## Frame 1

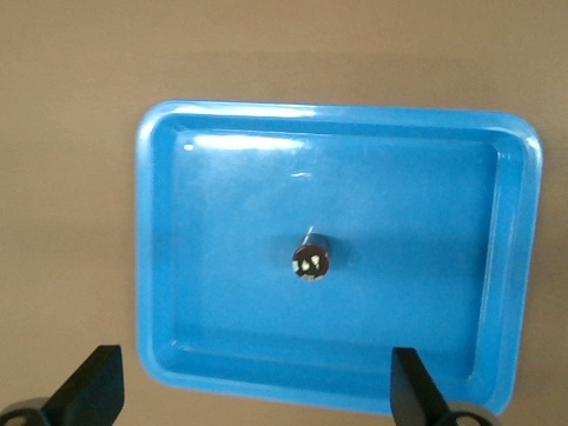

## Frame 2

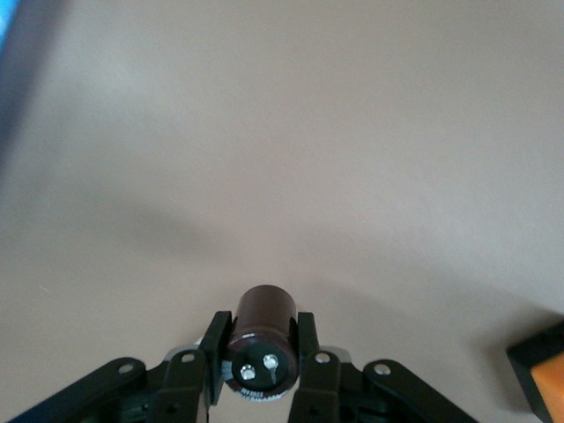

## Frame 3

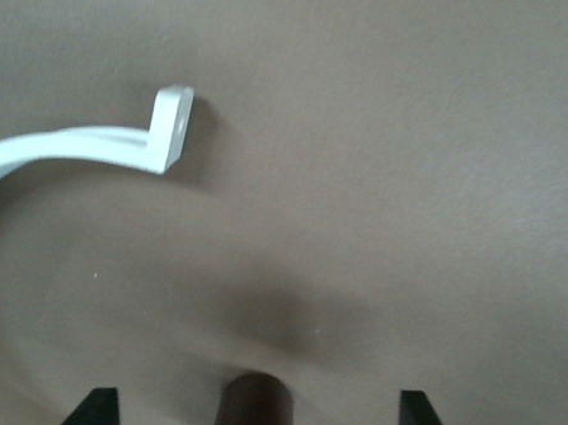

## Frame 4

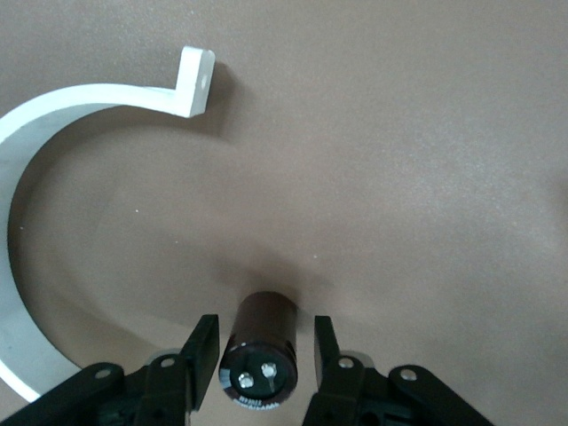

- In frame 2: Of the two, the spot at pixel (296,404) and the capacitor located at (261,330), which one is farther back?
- Farther: the capacitor located at (261,330)
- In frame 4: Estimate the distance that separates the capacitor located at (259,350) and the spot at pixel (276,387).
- About 17 mm.
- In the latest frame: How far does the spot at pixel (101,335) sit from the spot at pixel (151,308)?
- The distance is about 31 mm.
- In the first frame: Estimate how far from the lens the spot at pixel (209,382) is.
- 422 mm from the camera.
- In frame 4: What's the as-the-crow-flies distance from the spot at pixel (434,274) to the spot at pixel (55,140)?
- Roughly 184 mm in a straight line.
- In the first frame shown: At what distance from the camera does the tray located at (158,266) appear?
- Approximately 423 mm.
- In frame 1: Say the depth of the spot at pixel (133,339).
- 454 mm from the camera.
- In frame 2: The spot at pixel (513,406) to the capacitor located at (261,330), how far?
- The distance is about 310 mm.
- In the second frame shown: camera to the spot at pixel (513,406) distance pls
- I'd say 309 mm.
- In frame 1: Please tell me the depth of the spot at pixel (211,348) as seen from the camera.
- Close to 444 mm.
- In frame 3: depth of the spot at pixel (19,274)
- Its depth is about 185 mm.
